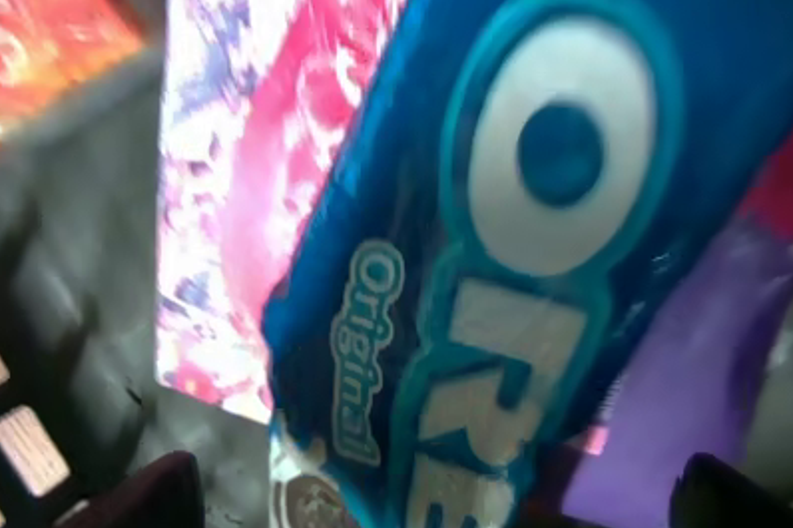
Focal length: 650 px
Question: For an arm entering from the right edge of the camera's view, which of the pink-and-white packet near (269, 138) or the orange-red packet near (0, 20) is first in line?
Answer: the pink-and-white packet

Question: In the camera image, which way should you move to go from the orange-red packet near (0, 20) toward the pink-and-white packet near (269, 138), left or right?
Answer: right

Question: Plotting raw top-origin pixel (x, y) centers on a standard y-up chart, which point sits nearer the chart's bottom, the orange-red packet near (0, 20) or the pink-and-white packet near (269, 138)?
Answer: the orange-red packet

